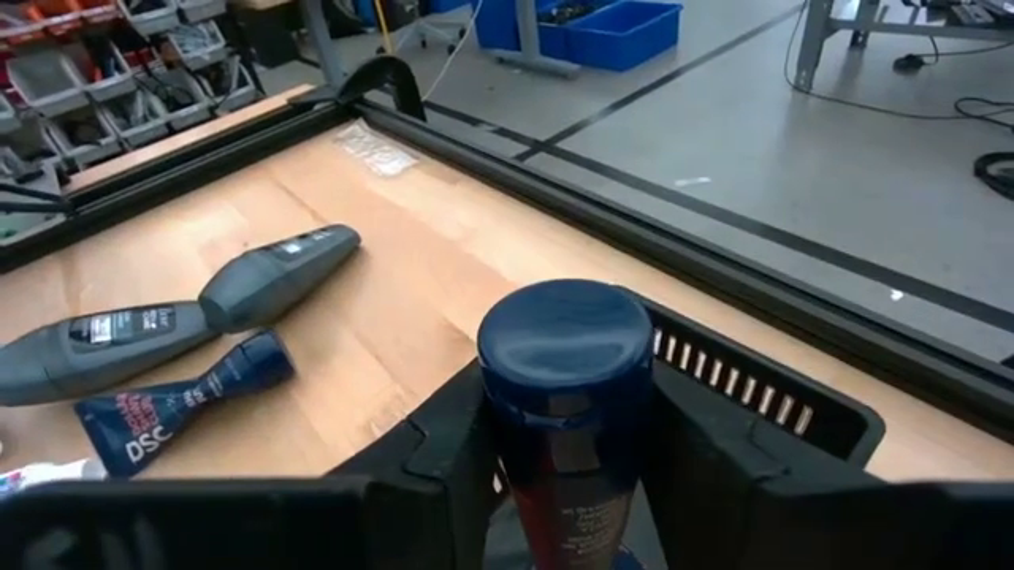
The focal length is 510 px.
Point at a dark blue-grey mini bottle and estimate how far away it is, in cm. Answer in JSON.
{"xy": [564, 333], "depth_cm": 8.1}
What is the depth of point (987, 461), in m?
0.198
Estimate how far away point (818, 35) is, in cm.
222.5
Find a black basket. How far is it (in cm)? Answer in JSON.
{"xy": [815, 412], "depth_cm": 18.0}
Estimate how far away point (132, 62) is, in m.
1.683
